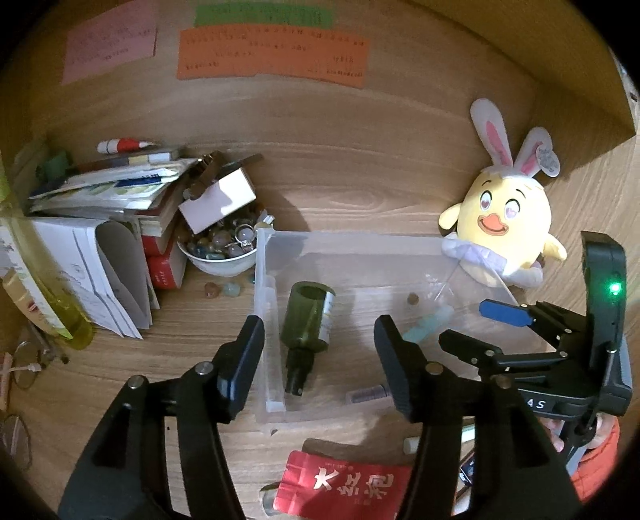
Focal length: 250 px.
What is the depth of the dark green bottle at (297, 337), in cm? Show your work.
Real size ≈ 3.8 cm
Opposite edges: (281, 335), (328, 342)
Size in the image = √((328 - 281)² + (342 - 335)²) = 48 px
Distance = focal length · real size / size in the image = 250 · 3.8 / 48 = 19.8 cm
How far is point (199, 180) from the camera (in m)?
0.188
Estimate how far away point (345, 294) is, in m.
0.277
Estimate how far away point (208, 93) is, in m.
0.200
